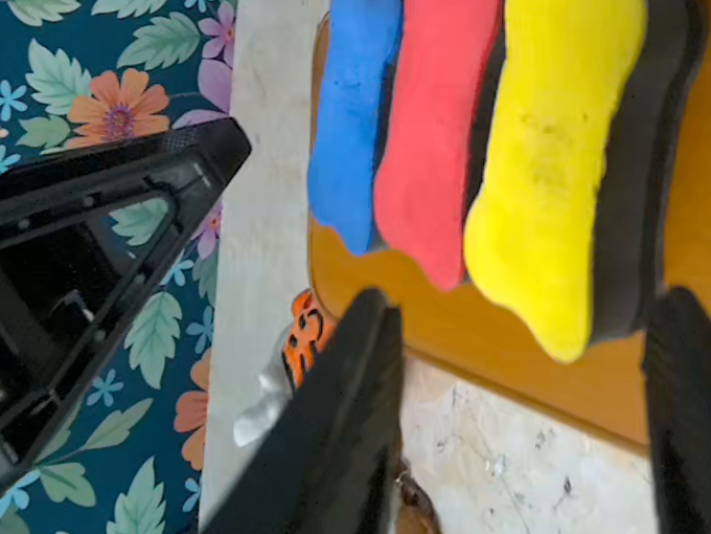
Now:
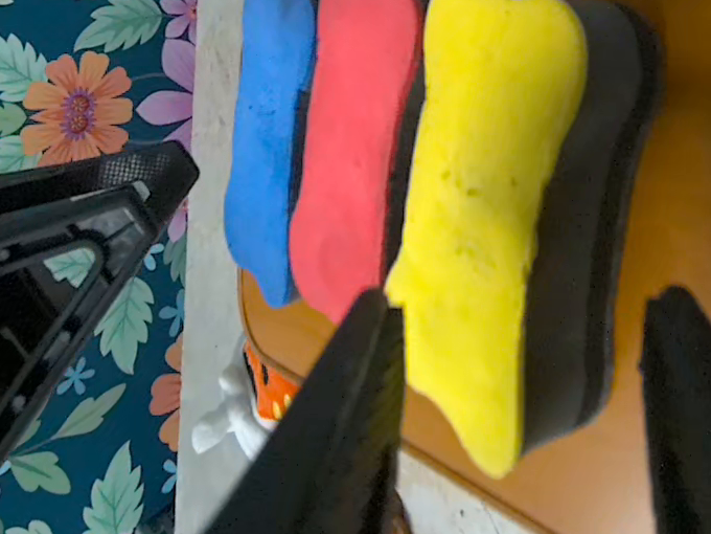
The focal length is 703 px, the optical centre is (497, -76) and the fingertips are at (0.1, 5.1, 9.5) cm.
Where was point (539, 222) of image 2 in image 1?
[607, 149]
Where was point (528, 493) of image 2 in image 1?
[592, 389]
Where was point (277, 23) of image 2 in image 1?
[364, 8]
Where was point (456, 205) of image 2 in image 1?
[533, 142]
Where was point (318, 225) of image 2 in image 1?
[402, 176]
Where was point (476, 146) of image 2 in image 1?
[552, 92]
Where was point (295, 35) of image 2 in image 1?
[381, 17]
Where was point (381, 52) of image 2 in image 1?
[463, 24]
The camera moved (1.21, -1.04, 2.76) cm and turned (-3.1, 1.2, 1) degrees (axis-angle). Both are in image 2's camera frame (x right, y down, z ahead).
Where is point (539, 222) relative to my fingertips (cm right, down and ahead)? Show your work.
Match in image 1: (607, 149)
Lens distortion: small
Corrected for the turn = (607, 149) rotated by (3.1, -1.2, -1) degrees = (594, 105)
Parallax in y = 105 - 222 = -117 px
Pixels from centre = 105 - (-76) = 181 px
Depth = (focal length · move down - pixels from centre · move ahead) / parallax = (703 · (-1.04) - 181 · 2.76) / (-117) = (-731.12 - 499.56) / (-117) = -1230.68 / (-117) = 10.5 cm
Right of the camera ≈ 0.6 cm
Down from the camera ≈ 4.2 cm
Offset = (right, down, depth) - fingertips = (0.6, 4.2, 10.5) - (0.1, 5.1, 9.5) = (0.5, -0.9, 1.0) cm
Between the fingers? maybe
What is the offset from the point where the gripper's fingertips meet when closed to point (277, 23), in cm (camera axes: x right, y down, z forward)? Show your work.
Match in image 1: (364, 8)
Lens distortion: small
Corrected for the turn = (364, 8) rotated by (3.1, -1.2, -1) degrees = (351, -28)
Parallax in x = 351 - 277 = 74 px
Pixels from centre = 351 - 497 = -146 px
Depth = (focal length · move right - pixels from centre · move ahead) / parallax = (703 · 1.21 - (-146) · 2.76) / 74 = (850.63 - (-402.96)) / 74 = 1253.59 / 74 = 16.9 cm
Right of the camera ≈ -5.3 cm
Down from the camera ≈ 2.2 cm
Offset = (right, down, depth) - fingertips = (-5.3, 2.2, 16.9) - (0.1, 5.1, 9.5) = (-5.4, -2.9, 7.4) cm
Between the fingers? no
